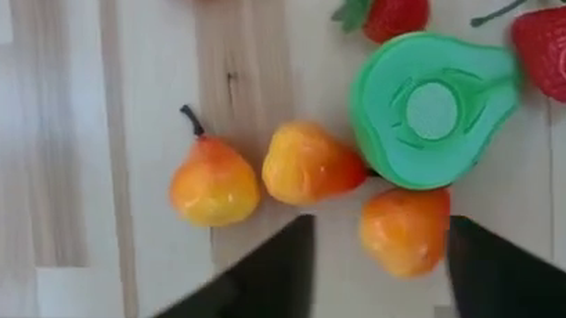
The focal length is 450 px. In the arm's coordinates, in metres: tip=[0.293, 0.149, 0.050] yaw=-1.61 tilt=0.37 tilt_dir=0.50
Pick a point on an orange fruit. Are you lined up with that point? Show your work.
Orange fruit: pixel (404, 228)
Spot straight below the gripper: (395, 208)
Error right in the picture ≈ 0.003 m
Error up in the picture ≈ -0.007 m
Picture right, in the arm's axes = (cos(yaw), sin(yaw)) = (cos(-1.61), sin(-1.61)) = (-0.039, -0.999)
Picture up, in the arm's axes = (-sin(yaw), cos(yaw)) = (0.999, -0.039)
Move = error right × picture right + error up × picture up = 0.003 × (-0.039, -0.999) + (-0.007) × (0.999, -0.039) = (-0.007, -0.003) m
Target = tip + move = (0.293, 0.149) + (-0.007, -0.003) = (0.286, 0.146) m
Distance to move = √((-0.007)² + (-0.003)²) = 0.008 m
Lined up (within 0.02 m)? 0.008 < 0.02, so yes
